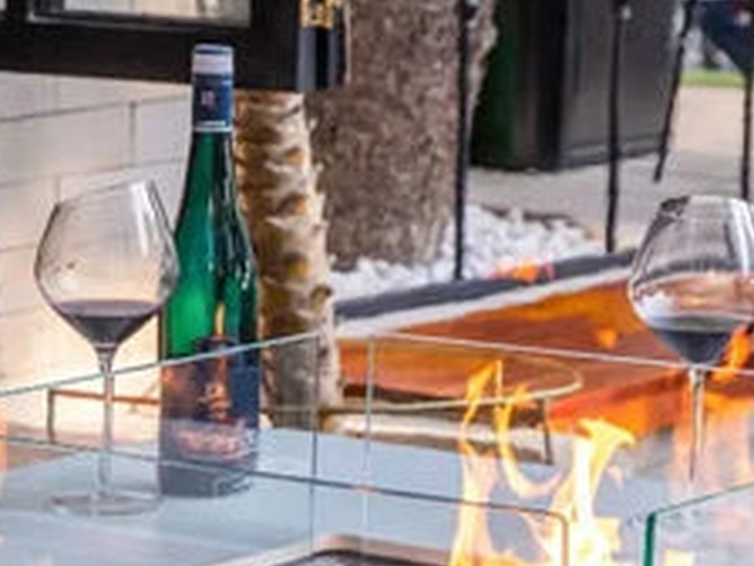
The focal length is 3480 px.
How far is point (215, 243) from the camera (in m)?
2.97
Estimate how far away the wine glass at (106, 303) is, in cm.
285.5
